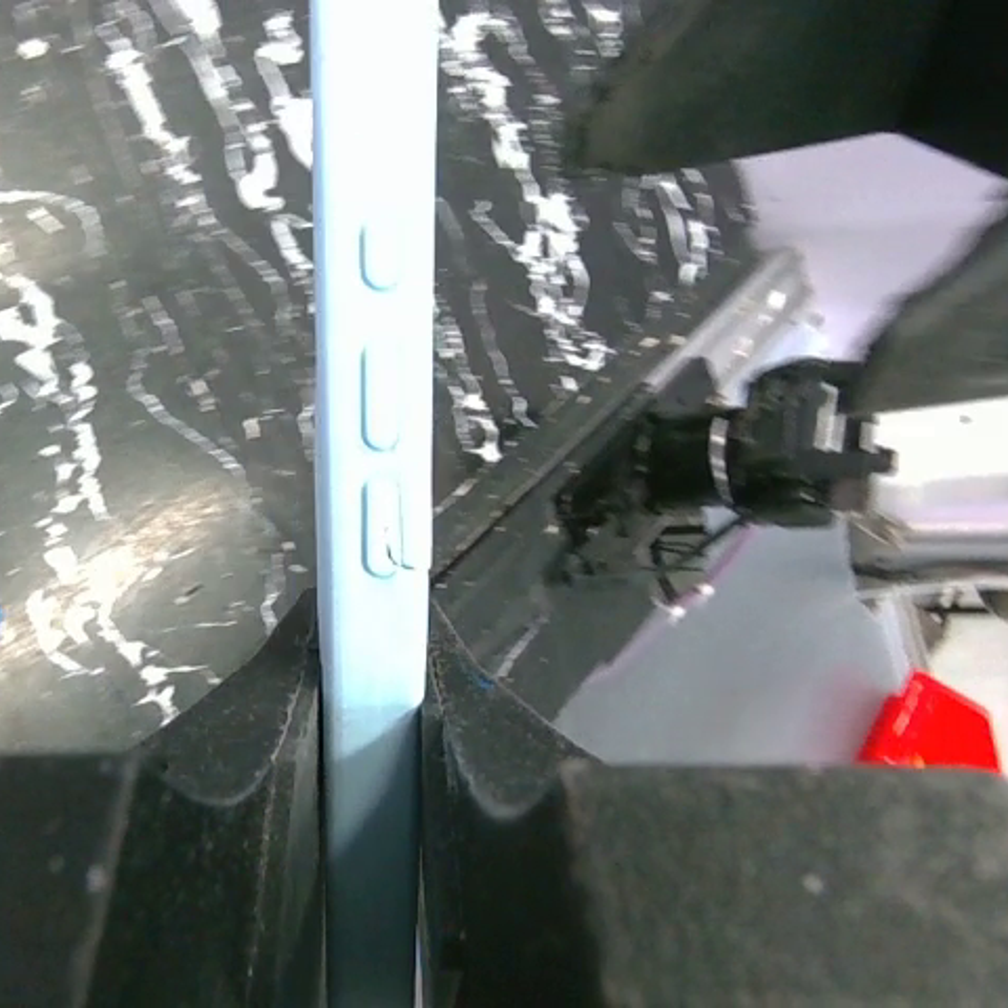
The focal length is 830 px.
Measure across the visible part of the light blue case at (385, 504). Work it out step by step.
Physical size ≈ 1.2 cm
Endpoints: (318, 504), (431, 504)
Size in the image = 431 − 318 = 113 px
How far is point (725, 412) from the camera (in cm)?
49.4
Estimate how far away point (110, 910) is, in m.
0.034
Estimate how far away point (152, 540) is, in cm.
33.0
